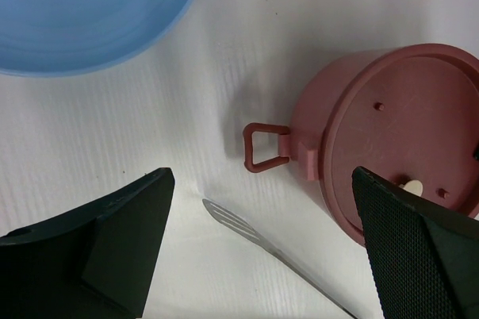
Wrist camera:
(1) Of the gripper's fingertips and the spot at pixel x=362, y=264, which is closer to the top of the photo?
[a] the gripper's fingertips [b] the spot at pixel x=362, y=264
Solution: a
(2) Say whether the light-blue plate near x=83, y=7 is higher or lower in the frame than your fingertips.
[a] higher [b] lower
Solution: a
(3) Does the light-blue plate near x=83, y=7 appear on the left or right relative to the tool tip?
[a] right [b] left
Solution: b
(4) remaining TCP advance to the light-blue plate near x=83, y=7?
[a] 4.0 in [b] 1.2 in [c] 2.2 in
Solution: a
